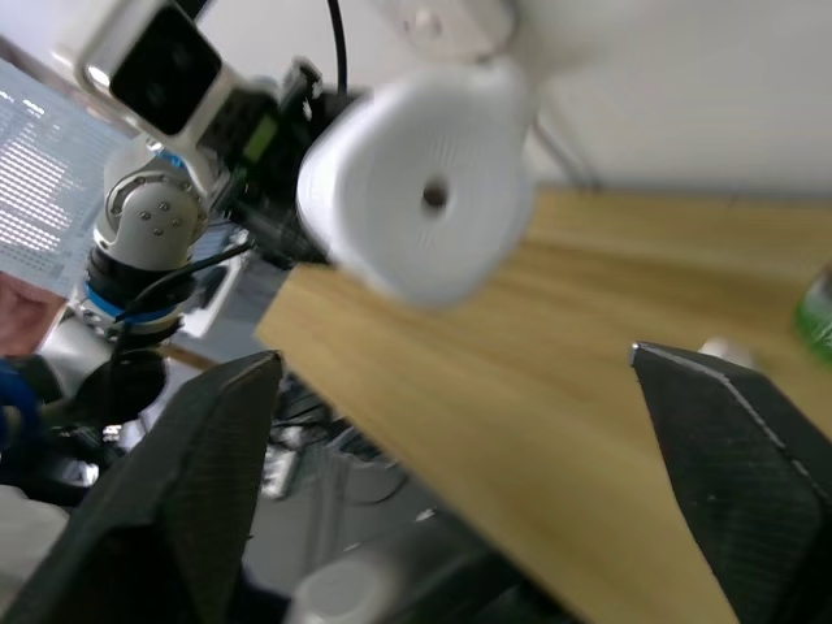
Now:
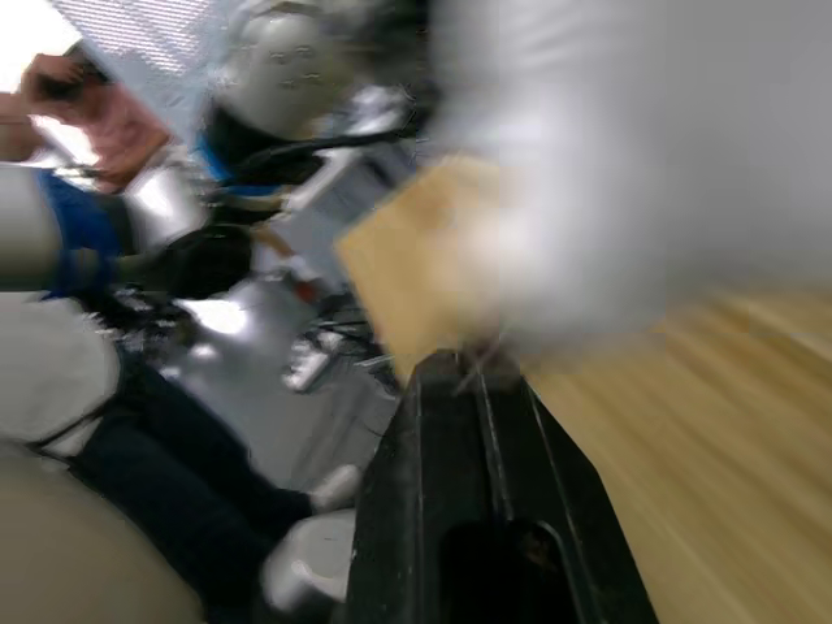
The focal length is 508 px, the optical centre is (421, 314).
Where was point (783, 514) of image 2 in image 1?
hidden
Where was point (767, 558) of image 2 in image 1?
hidden
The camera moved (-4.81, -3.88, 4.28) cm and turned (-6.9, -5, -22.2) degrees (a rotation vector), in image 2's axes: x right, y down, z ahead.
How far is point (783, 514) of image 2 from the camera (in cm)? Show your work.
Match in image 1: hidden, so can't triangulate
Depth by eye ≈ 28.7 cm
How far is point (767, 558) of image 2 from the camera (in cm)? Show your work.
Match in image 1: hidden, so can't triangulate
Depth by eye ≈ 27.9 cm
